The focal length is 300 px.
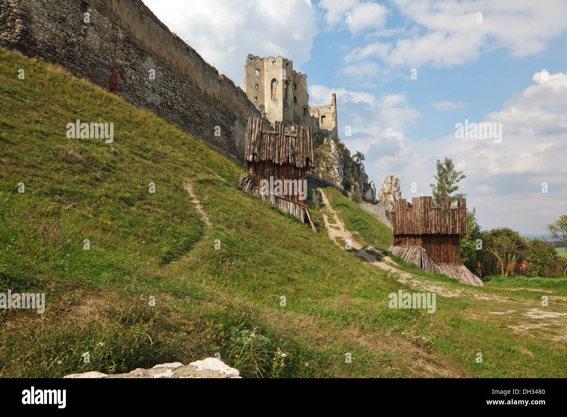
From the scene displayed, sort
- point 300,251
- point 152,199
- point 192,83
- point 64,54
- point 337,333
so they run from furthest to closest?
point 192,83 → point 64,54 → point 300,251 → point 152,199 → point 337,333

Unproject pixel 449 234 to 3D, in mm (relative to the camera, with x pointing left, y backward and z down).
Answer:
(-10133, -17969, 1554)

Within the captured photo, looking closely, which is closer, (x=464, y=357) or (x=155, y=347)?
(x=155, y=347)

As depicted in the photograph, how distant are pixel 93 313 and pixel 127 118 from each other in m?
14.3

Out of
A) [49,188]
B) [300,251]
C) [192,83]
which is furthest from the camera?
[192,83]

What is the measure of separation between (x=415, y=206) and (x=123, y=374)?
738 inches

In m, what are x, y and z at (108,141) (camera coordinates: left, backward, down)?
(7.26, -12.27, -2.80)

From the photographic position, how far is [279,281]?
9.05 meters

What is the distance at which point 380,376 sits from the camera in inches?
186

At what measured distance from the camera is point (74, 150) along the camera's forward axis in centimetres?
991

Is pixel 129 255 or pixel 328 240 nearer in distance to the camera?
pixel 129 255

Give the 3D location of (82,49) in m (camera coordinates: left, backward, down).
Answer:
(11.24, -16.52, -8.87)

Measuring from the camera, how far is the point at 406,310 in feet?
28.1

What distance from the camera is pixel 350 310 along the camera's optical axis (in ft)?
25.2

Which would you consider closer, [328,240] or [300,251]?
[300,251]

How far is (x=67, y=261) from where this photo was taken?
5191 millimetres

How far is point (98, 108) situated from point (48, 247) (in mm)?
11341

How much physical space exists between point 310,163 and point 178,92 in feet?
42.0

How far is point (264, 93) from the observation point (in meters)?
52.3

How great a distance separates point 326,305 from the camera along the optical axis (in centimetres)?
797

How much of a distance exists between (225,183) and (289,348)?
12.6m

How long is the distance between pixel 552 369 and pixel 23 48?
21.8 metres

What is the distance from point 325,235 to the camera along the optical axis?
67.2 ft
